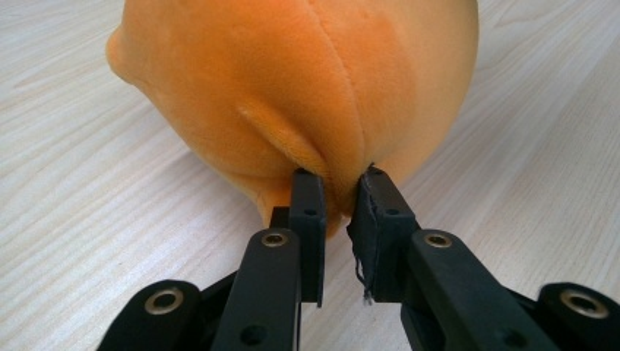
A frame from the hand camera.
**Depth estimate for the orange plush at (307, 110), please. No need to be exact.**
7 cm

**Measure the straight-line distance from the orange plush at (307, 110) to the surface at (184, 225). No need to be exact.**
10 cm

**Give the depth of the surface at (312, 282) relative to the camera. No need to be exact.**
7 cm

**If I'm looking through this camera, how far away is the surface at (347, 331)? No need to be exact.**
13 cm

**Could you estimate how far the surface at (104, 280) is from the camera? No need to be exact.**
13 cm

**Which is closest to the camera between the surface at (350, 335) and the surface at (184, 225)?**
the surface at (350, 335)

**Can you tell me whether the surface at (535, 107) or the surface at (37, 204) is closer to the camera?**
the surface at (37, 204)

